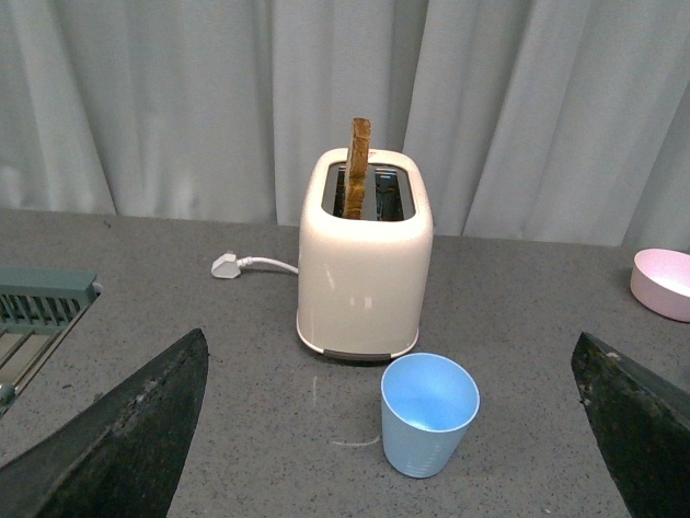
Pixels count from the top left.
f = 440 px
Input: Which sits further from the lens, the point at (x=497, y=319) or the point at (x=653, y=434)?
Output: point at (x=497, y=319)
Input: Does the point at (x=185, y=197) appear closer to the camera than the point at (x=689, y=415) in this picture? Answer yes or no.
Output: No.
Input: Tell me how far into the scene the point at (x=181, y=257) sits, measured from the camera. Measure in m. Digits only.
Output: 0.641
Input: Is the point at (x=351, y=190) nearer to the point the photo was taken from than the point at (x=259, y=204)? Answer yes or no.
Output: Yes.
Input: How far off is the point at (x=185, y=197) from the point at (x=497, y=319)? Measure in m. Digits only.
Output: 0.518
